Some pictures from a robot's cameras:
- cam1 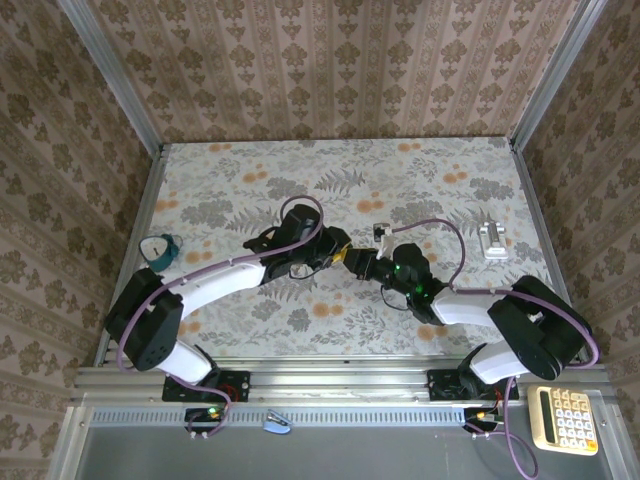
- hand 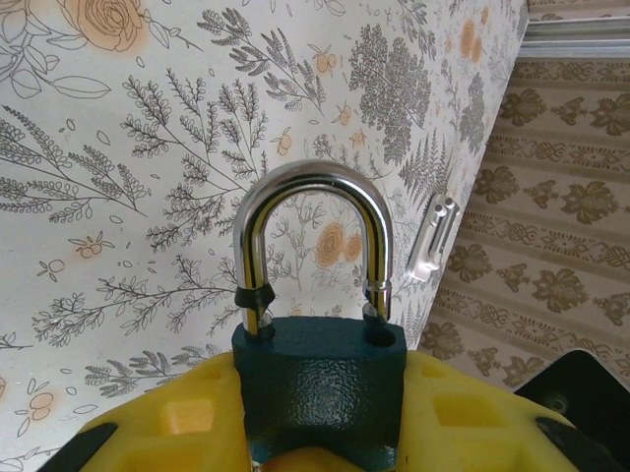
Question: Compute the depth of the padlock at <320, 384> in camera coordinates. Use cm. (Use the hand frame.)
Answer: 7.8cm

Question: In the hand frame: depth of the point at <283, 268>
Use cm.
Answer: 28.7cm

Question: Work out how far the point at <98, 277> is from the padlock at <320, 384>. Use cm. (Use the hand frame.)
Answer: 14.3cm

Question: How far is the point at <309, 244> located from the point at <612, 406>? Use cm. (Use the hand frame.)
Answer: 21.2cm

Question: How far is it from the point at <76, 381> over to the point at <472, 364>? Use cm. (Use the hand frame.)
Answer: 58.3cm

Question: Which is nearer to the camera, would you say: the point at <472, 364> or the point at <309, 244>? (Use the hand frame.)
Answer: the point at <309, 244>

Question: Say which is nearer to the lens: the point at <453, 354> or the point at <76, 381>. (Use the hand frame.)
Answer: the point at <76, 381>

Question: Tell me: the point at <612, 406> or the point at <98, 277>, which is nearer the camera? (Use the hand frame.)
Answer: the point at <612, 406>

